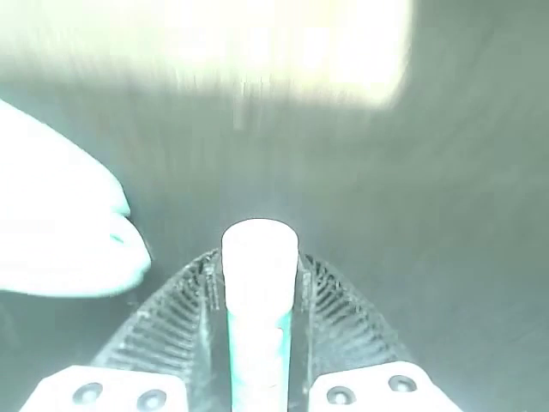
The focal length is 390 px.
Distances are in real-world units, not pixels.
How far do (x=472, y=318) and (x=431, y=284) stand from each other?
3.2 centimetres

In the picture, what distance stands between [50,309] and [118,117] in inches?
4.85

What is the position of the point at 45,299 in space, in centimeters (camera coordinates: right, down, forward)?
(-13.6, 6.1, 23.7)

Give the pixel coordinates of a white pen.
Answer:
(259,245)

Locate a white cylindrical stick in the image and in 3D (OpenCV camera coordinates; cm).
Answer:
[258, 317], at (-0.4, 3.5, 11.7)

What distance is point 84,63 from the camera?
0.770 ft

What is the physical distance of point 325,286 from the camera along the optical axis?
4.42 inches

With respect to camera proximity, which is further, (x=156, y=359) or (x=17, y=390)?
(x=17, y=390)

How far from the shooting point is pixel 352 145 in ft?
0.77

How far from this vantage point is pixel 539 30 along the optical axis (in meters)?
0.23

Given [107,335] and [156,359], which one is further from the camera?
[107,335]

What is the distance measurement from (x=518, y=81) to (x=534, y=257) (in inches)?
4.20

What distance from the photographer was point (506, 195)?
237mm

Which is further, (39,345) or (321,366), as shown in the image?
(39,345)

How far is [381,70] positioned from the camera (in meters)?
0.23

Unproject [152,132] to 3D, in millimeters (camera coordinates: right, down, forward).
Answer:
(-71, -40, 235)

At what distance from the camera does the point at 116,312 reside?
0.24 meters

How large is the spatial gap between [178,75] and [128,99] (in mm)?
33

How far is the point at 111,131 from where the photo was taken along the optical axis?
0.772 ft
